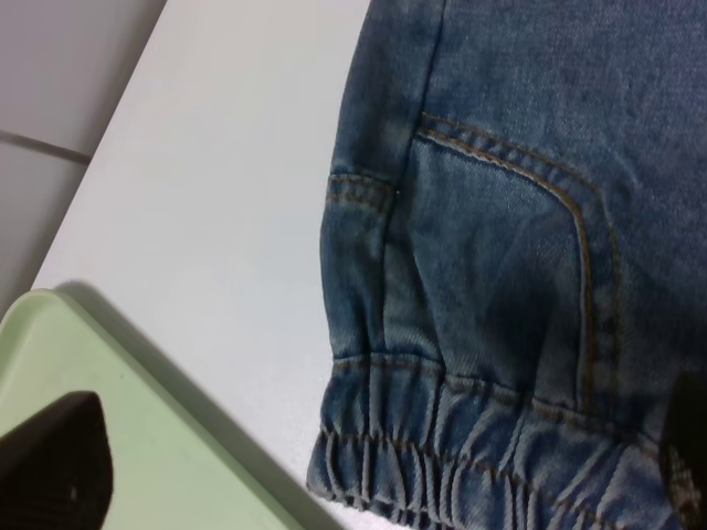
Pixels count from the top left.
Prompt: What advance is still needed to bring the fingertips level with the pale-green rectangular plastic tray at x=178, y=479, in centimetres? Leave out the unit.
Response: 9.9

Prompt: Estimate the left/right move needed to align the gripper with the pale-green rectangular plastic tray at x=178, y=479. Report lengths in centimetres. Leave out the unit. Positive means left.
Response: 7.0

